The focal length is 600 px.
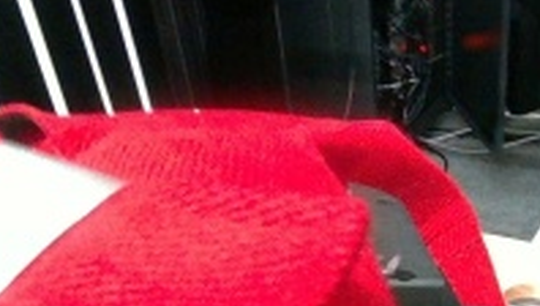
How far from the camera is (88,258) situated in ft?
0.257

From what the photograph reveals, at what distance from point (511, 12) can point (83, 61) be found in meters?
1.114

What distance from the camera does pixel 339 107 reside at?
180.6 centimetres

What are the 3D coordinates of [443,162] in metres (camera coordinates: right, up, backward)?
(0.598, -0.036, -2.048)

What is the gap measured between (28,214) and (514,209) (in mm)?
1810

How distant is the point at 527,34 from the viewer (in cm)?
211.3

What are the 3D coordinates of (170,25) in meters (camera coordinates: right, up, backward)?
(-0.268, 0.339, -1.643)

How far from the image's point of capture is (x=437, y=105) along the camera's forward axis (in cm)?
223.1

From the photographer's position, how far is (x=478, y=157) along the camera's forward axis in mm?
2050

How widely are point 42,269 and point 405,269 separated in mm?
52

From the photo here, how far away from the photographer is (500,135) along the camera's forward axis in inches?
70.37

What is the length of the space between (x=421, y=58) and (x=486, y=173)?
0.471m

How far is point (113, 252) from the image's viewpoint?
0.254 ft

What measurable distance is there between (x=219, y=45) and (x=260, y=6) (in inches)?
7.22

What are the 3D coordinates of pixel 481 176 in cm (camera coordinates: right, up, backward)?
(69.1, -7.8, -193.2)

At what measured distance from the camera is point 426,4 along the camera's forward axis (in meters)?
2.110

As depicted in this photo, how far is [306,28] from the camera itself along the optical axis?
5.620ft
